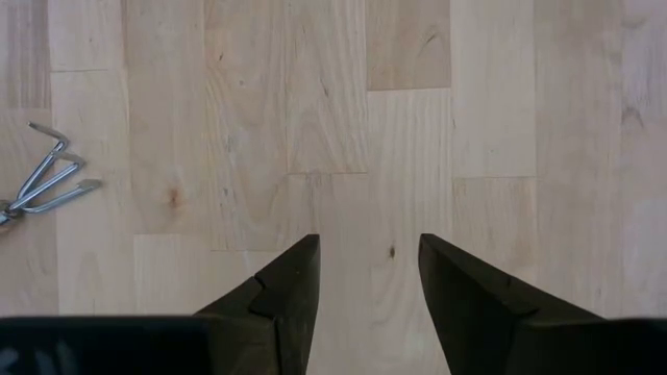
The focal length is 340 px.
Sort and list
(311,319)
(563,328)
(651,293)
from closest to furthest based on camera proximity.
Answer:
(563,328) → (311,319) → (651,293)

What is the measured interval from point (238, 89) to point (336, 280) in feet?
0.409

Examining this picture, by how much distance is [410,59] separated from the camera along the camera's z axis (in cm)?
19.2

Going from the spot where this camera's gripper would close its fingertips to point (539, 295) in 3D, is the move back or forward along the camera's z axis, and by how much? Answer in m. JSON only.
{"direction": "back", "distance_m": 0.044}

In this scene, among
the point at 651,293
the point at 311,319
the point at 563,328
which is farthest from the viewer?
the point at 651,293

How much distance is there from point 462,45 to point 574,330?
0.182 m

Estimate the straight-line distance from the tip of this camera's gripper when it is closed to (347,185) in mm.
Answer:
87

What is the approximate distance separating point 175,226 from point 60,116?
3.82 inches

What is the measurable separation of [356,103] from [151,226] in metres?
0.140

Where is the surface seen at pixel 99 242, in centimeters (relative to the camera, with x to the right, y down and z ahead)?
(-14.1, 3.1, 20.0)

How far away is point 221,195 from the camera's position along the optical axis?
0.196 meters

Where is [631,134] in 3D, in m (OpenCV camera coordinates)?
(0.166, -0.031, 0.187)

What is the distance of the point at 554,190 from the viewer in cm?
18.8

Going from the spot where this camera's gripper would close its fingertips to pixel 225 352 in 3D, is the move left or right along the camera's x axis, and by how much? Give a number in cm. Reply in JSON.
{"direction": "left", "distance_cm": 2.3}

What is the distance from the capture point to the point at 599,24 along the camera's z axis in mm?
187

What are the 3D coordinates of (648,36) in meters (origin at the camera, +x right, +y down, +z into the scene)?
(0.174, -0.085, 0.186)

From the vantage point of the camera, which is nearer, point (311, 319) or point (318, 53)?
point (311, 319)

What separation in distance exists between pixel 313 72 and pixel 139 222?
0.135 meters

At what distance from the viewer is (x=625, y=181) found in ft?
0.613

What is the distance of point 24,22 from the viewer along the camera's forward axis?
201 mm

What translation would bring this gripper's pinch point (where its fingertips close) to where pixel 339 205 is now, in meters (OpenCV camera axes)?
(-0.008, -0.010, 0.084)

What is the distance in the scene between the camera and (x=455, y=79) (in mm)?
190

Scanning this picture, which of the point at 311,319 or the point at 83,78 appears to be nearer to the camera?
the point at 311,319

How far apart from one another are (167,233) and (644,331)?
209 mm

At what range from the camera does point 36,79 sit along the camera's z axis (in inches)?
7.92

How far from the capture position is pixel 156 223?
19.8 centimetres

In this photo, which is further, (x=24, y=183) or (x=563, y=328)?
(x=24, y=183)
